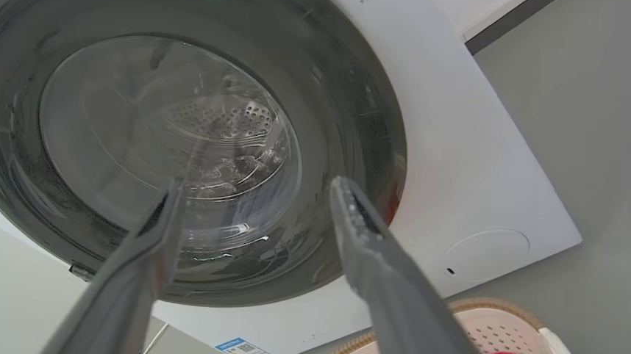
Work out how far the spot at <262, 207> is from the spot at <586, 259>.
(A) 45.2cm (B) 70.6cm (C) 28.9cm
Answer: (A)
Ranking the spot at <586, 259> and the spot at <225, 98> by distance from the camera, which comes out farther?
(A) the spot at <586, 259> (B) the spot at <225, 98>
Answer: (A)
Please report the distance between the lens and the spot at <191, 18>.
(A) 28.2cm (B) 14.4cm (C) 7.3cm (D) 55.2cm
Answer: (A)
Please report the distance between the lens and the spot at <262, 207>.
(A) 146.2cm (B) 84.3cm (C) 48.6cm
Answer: (C)
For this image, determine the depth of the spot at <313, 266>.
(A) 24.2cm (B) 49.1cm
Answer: (B)
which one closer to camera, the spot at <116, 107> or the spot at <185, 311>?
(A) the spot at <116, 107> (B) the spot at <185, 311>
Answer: (A)
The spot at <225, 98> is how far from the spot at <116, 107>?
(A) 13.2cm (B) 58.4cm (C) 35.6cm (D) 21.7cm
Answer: (A)
